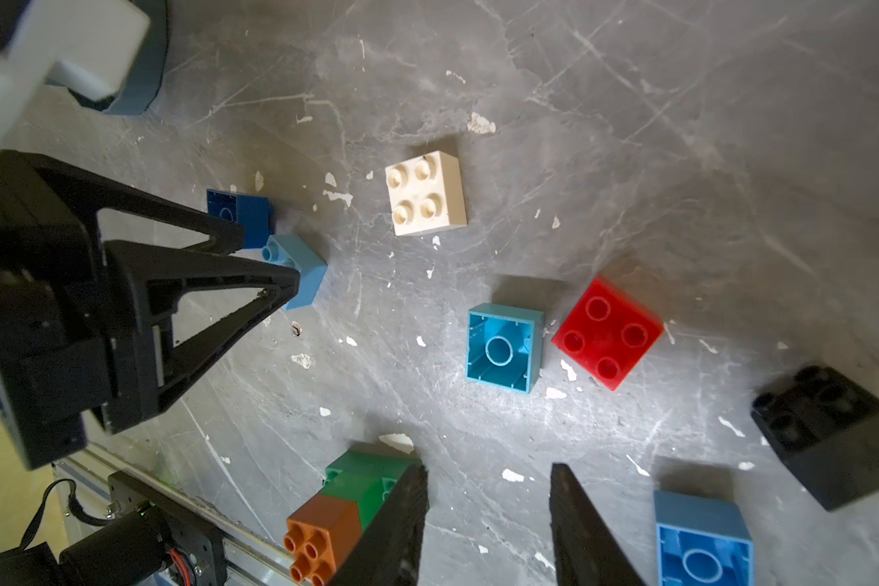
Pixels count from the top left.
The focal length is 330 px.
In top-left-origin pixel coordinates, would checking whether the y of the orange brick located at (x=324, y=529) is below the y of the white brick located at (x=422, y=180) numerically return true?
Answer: no
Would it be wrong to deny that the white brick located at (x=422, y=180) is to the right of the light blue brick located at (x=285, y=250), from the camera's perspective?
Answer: yes
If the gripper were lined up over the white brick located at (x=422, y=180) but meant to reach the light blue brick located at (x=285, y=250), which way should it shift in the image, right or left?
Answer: left
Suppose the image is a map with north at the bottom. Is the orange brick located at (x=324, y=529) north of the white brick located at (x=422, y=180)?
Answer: yes
